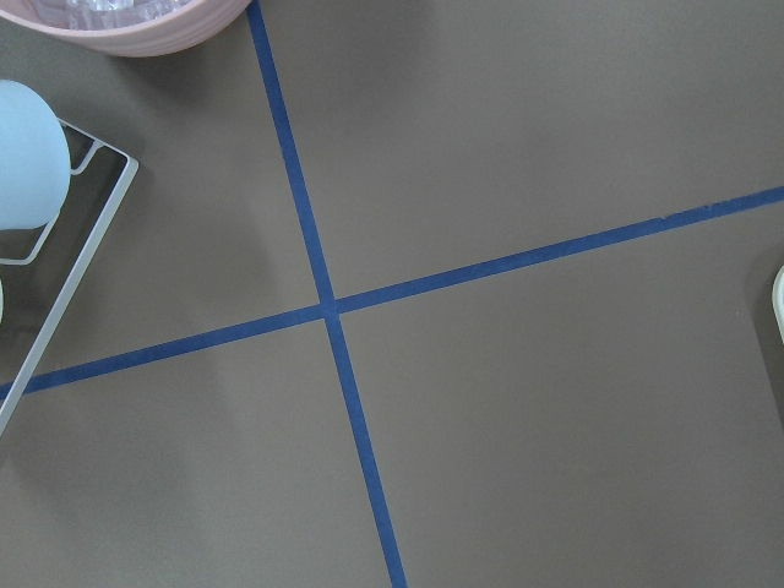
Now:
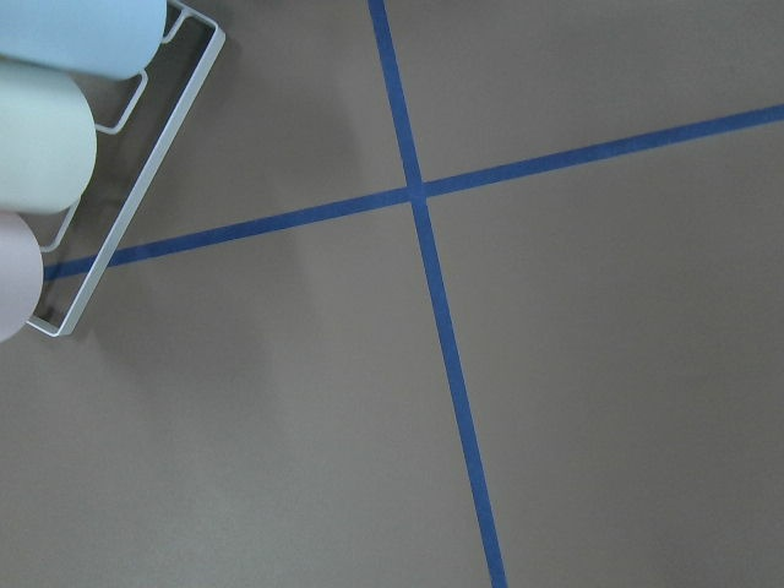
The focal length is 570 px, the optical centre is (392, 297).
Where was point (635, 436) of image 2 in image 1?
[544, 529]
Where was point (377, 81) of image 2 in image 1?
[288, 206]
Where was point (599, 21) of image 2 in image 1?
[490, 147]
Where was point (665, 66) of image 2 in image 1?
[551, 187]
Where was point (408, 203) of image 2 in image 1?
[322, 320]
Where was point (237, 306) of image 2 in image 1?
[156, 427]
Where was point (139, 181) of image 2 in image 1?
[53, 311]
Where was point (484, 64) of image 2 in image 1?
[387, 188]
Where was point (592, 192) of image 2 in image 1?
[492, 303]
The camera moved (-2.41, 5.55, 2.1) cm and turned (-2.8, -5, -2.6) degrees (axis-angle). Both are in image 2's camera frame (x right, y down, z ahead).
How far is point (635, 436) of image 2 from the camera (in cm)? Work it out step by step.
In image 1: (544, 529)
Lens distortion: small
Without the rotation = (544, 529) rotated by (2.8, 5, 2.6) degrees = (585, 511)
Parallax in y = 511 - 436 = 75 px
Pixels from centre = 511 - 297 = 214 px
Depth = (focal length × move down - pixels from centre × move ahead) / parallax = (570 × 5.55 - 214 × 2.1) / 75 = (3163.5 - 449.4) / 75 = 2714.1 / 75 = 36.2 cm
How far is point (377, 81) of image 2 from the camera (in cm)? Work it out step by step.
In image 1: (288, 206)
Lens distortion: small
Without the rotation = (288, 206) rotated by (2.8, 5, 2.6) degrees = (343, 175)
Parallax in y = 175 - 81 = 94 px
Pixels from centre = 175 - 297 = -122 px
Depth = (focal length × move down - pixels from centre × move ahead) / parallax = (570 × 5.55 - (-122) × 2.1) / 94 = (3163.5 - (-256.2)) / 94 = 3419.7 / 94 = 36.4 cm
